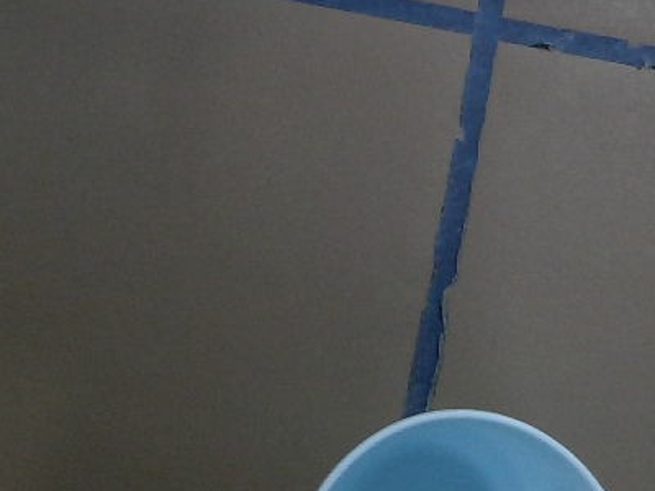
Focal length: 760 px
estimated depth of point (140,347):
0.262 meters
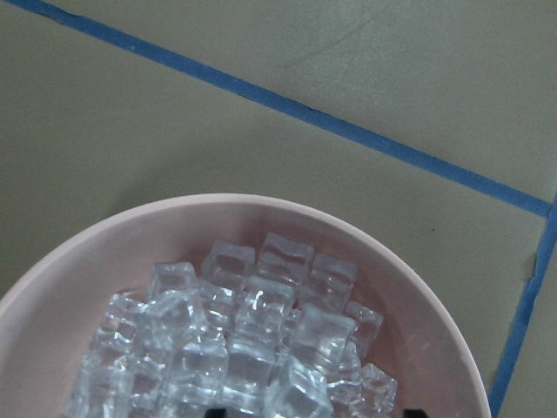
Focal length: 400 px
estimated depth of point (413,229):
0.254 meters
